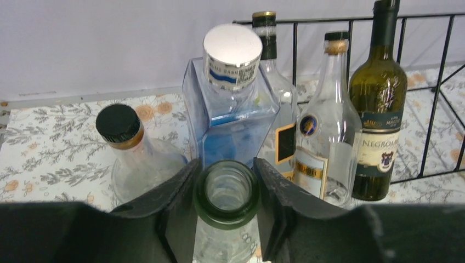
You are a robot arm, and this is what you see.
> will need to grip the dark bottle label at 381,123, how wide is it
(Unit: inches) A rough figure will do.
2 inches
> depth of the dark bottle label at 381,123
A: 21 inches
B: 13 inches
B
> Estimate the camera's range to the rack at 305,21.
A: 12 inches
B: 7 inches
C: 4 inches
A
